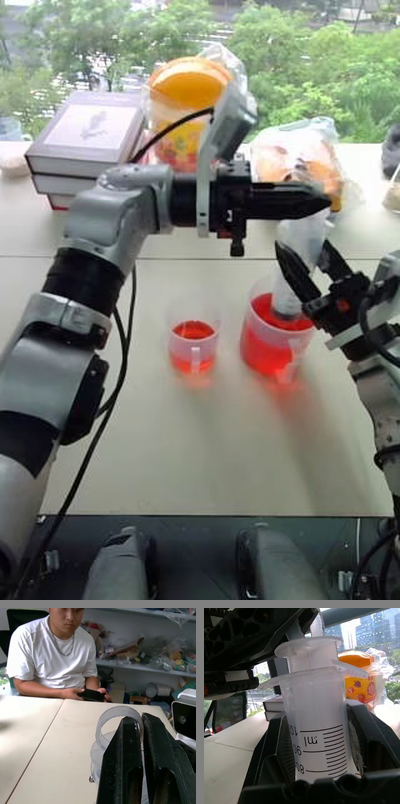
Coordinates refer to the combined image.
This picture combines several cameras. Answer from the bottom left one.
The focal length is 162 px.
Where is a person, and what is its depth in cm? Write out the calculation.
Pixel: (53, 653)
Endpoints: (6, 668), (95, 647)
Size in the image = sqrt((95 - 6)**2 + (668 - 647)**2) = 91 px
Real size ~ 49.9 cm
Depth = focal length * real size / size in the image = 162 * 49.9 / 91 = 88.8 cm
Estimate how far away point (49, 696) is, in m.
0.879
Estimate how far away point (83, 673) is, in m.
1.021
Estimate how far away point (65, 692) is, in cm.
87.3
